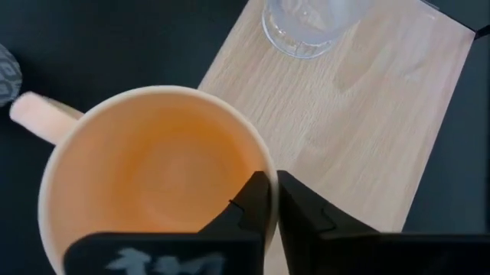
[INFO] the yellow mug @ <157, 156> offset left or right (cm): 5.4 left
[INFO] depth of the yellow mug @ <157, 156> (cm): 12.3
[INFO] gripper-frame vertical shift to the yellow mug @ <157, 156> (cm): 0.4 up
